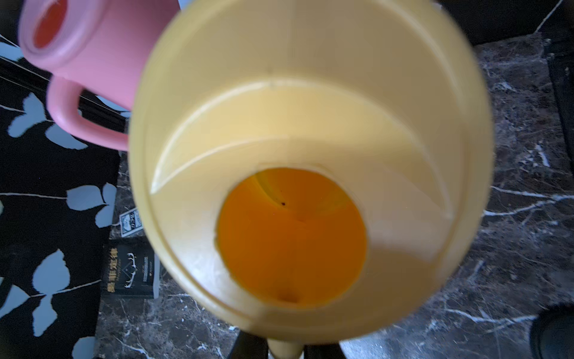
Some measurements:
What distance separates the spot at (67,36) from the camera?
In camera coordinates, the spot at (67,36) has a depth of 0.126 metres.
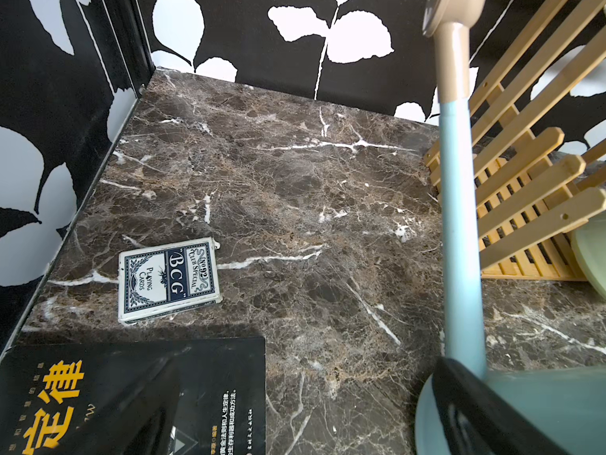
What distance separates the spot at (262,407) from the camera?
In camera coordinates, the spot at (262,407) has a depth of 0.233 metres.
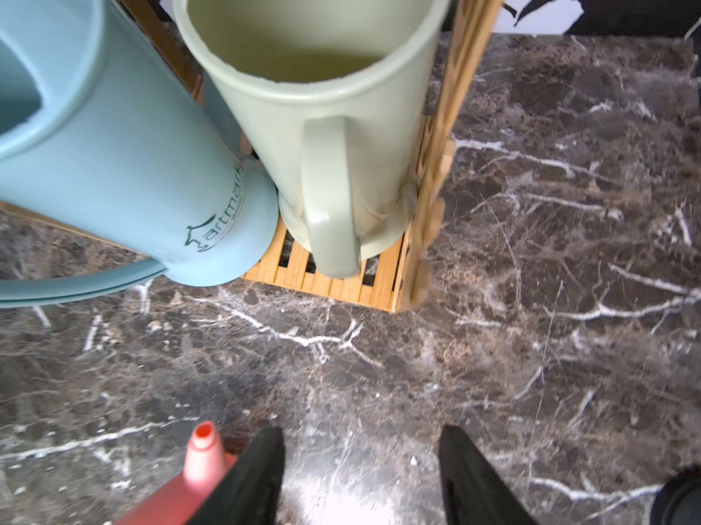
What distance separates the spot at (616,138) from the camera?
In camera coordinates, the spot at (616,138) has a depth of 0.341 metres.
